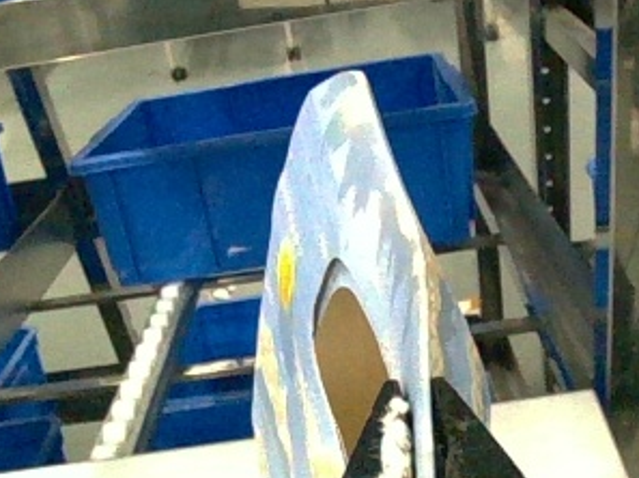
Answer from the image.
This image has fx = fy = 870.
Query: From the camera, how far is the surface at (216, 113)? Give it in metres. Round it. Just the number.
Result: 1.26
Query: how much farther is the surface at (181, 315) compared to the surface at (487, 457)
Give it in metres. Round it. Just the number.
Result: 0.91
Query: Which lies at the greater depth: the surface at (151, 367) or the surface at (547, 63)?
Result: surface at (547, 63)
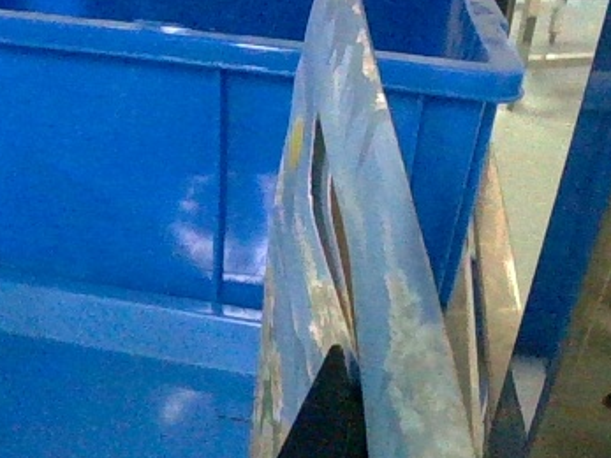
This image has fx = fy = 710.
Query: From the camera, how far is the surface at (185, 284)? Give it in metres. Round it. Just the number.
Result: 0.39
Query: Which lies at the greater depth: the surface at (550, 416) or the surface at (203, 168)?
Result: surface at (203, 168)
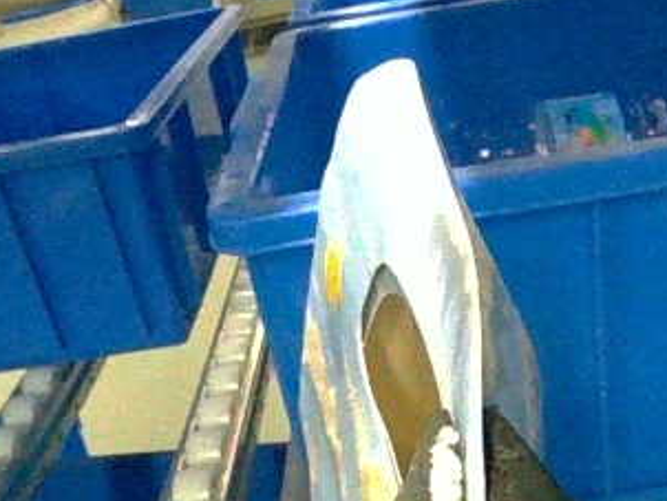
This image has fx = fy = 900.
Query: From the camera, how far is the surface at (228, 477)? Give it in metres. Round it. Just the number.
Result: 0.52
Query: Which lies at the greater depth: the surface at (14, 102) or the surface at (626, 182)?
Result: surface at (14, 102)
